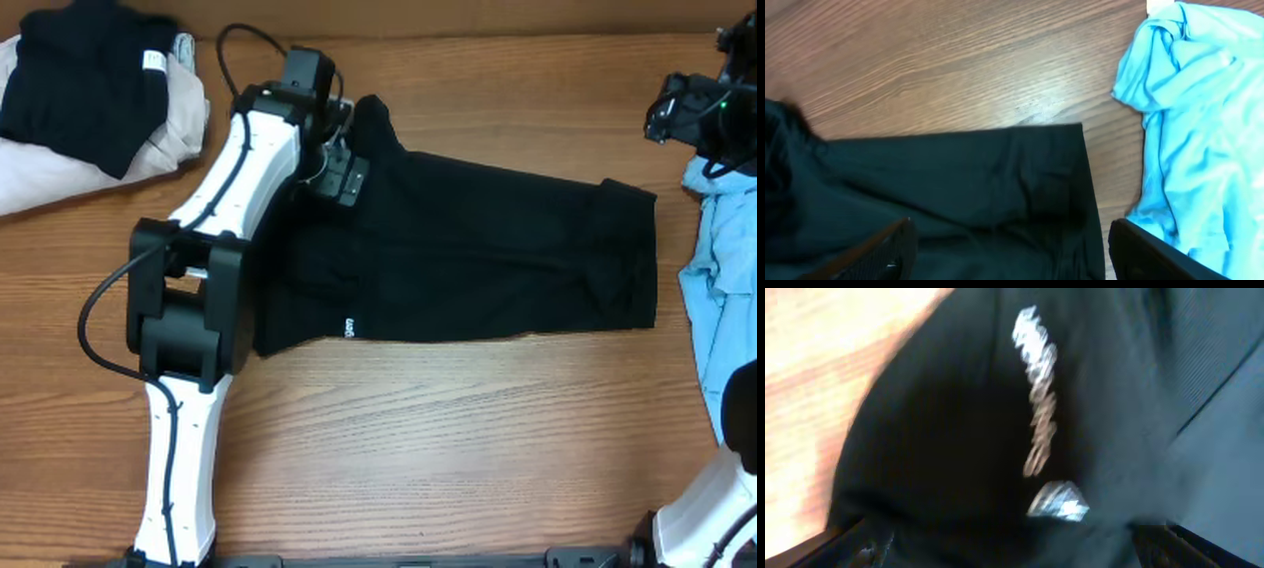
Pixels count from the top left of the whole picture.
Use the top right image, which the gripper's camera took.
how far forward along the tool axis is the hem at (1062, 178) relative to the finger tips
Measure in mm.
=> 174 millimetres
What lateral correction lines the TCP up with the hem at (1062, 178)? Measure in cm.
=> right by 5.7 centimetres
